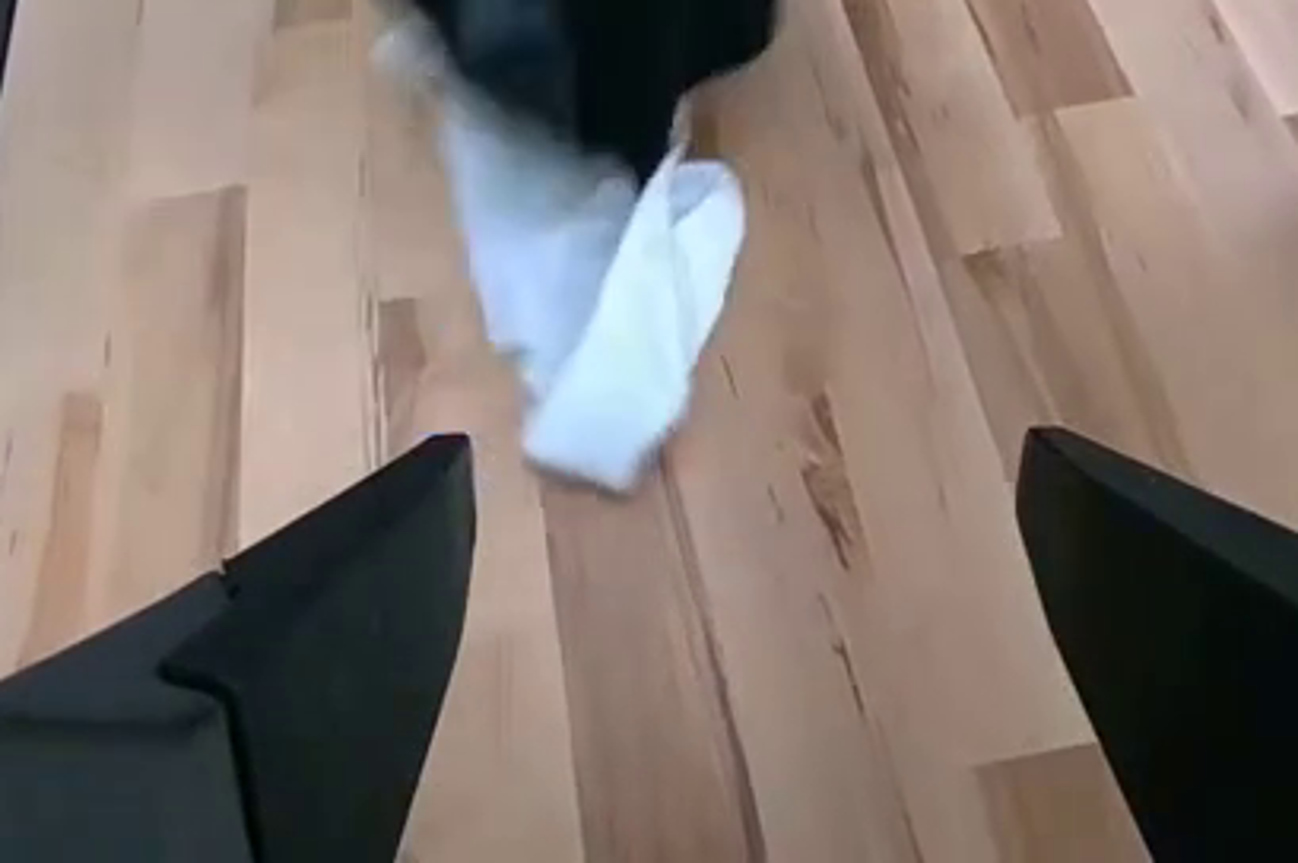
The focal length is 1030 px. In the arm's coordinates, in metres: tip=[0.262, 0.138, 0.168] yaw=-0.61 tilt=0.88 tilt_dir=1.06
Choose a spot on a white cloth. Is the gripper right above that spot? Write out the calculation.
White cloth: at (601, 258)
Where the gripper would land: (789, 710)
Gap right in the picture ≈ -0.051 m
Gap up in the picture ≈ 0.130 m
Picture right, in the arm's axes = (cos(yaw), sin(yaw)) = (cos(-0.61), sin(-0.61)) = (0.820, -0.573)
Picture up, in the arm's axes = (-sin(yaw), cos(yaw)) = (0.573, 0.820)
Move = gap right × picture right + gap up × picture up = -0.051 × (0.820, -0.573) + 0.130 × (0.573, 0.820) = (0.033, 0.136) m
New position = tip + move = (0.262, 0.138) + (0.033, 0.136) = (0.295, 0.274) m
Distance to move = √(0.033² + 0.136²) = 0.140 m
Lined up (within 0.02 m)? 0.140 ≥ 0.02, so no
